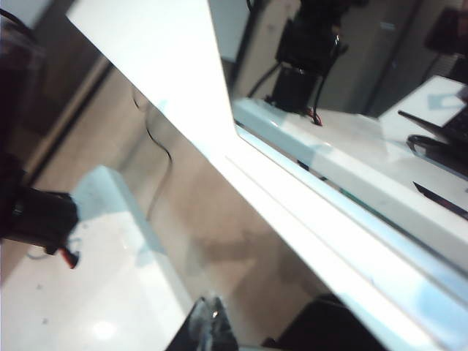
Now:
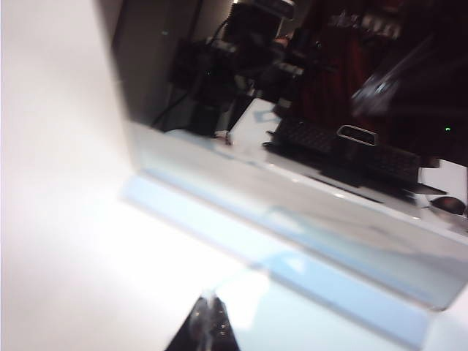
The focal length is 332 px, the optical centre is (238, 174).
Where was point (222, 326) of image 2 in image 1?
on the gripper
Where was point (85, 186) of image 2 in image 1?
out of view
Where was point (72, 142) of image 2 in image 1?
out of view
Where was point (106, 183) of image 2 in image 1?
out of view
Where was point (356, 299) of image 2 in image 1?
out of view
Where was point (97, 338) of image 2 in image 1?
out of view
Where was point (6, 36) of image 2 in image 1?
out of view
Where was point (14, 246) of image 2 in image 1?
out of view
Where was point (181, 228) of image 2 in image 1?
out of view
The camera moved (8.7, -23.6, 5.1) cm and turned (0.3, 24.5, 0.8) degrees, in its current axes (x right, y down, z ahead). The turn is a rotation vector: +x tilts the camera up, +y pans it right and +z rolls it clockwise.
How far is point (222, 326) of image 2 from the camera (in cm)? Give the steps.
In image 1: it moves with the camera, so can't triangulate
Depth by eye ≈ 8.3 cm
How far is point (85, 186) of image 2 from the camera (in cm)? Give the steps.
In image 1: out of view, so can't triangulate
Depth by eye ≈ 24.2 cm
